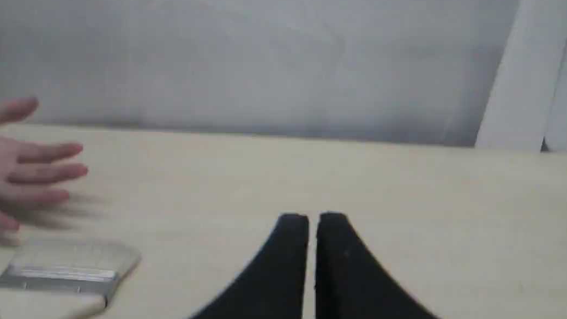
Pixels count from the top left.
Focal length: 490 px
- which nearer point column 262, row 94 or point column 520, row 289: point column 520, row 289
- Distance (point column 207, row 261, point column 234, row 43): 34 cm
- point column 234, row 43 depth: 68 cm
- farther one between point column 142, row 131 and point column 543, row 226: point column 142, row 131
- point column 297, row 229 or point column 207, row 261 farther away: point column 207, row 261
- point column 520, row 289 / point column 297, row 229 distance: 42 cm
